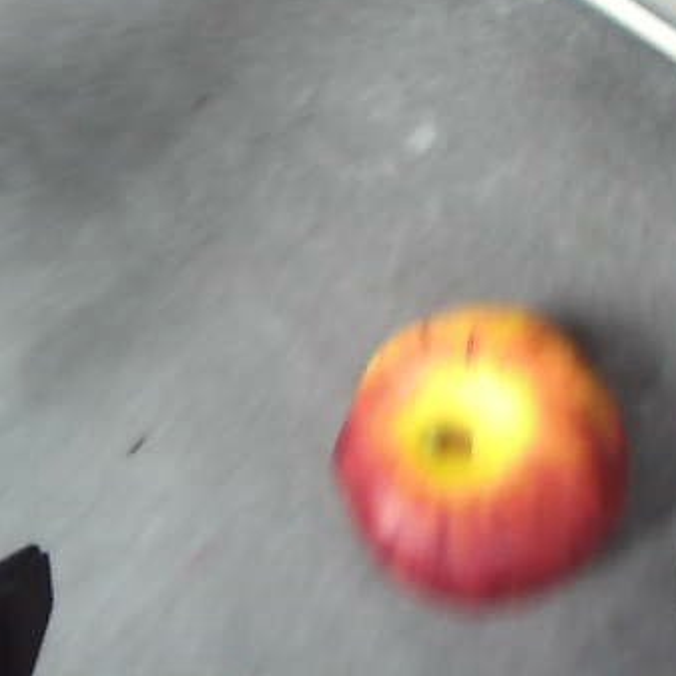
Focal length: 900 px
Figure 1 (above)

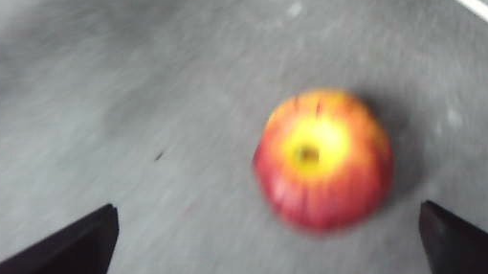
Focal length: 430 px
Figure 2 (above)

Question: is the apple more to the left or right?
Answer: Right

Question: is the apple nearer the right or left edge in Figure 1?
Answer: Right

